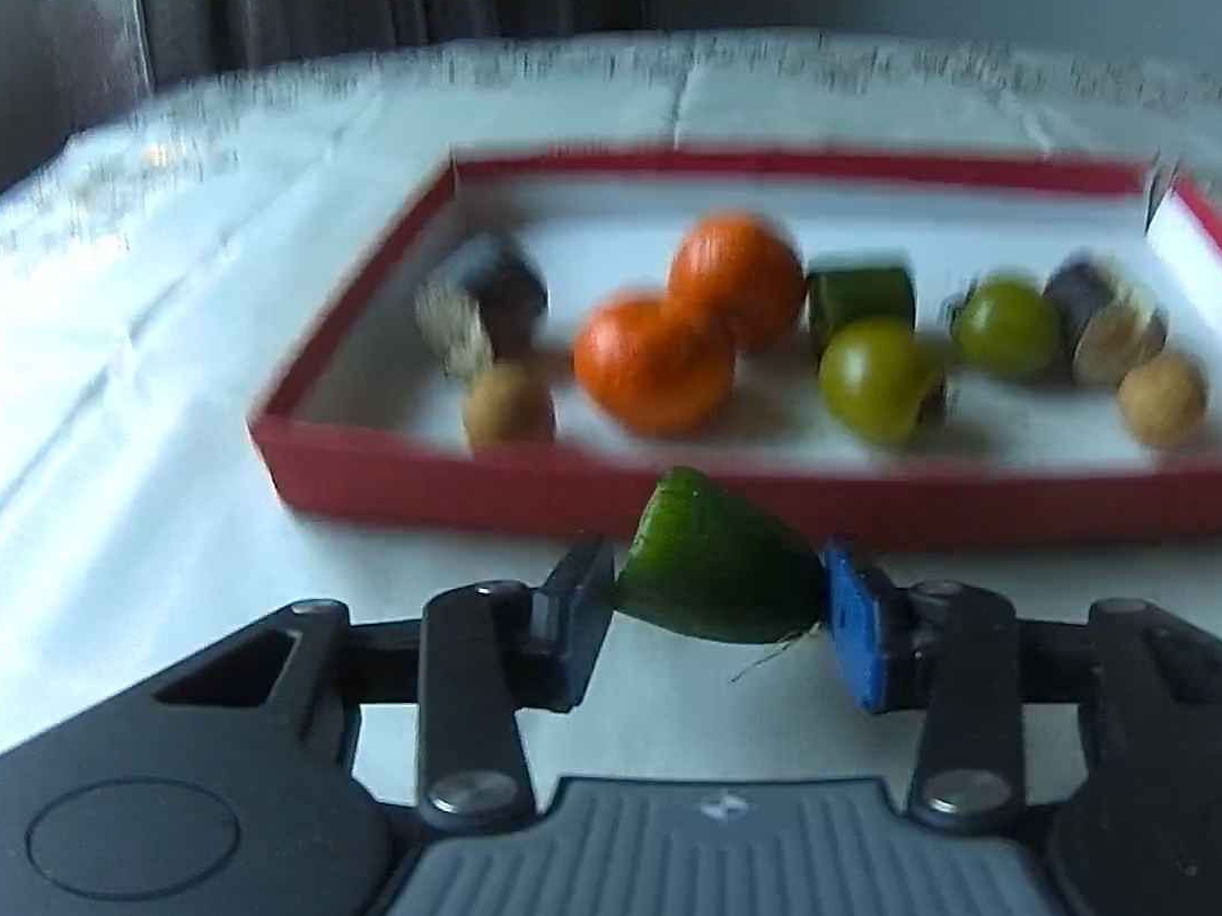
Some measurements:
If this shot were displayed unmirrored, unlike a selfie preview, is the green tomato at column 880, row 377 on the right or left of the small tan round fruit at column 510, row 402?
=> Right
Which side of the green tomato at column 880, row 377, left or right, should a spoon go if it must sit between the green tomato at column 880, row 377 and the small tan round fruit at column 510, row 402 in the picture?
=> Left
